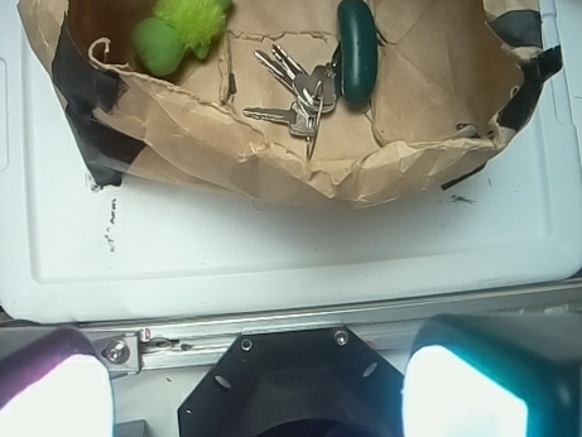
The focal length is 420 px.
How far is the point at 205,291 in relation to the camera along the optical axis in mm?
281

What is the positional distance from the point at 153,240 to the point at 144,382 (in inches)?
3.85

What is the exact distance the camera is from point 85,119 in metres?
0.181

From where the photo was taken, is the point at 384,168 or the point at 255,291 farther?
the point at 255,291

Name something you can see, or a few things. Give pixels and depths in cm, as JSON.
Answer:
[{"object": "paper bag", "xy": [239, 157], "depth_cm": 16.5}]

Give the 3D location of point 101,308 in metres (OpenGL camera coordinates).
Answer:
(-0.129, -0.062, -0.273)

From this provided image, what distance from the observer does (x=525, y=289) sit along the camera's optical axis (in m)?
0.308

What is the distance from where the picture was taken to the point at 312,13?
0.294 metres

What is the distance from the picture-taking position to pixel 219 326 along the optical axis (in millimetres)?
281

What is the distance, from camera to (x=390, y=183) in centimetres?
17.6

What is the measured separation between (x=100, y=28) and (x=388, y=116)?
21.2 cm

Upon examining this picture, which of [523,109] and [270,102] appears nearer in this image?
[523,109]

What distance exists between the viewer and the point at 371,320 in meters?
0.287

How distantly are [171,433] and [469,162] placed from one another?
252 millimetres

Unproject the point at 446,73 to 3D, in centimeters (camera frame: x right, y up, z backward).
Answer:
(10.9, 10.1, -29.7)

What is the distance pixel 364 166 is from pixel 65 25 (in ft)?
0.428

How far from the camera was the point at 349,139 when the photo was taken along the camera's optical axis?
0.963ft

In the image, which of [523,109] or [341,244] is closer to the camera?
[523,109]
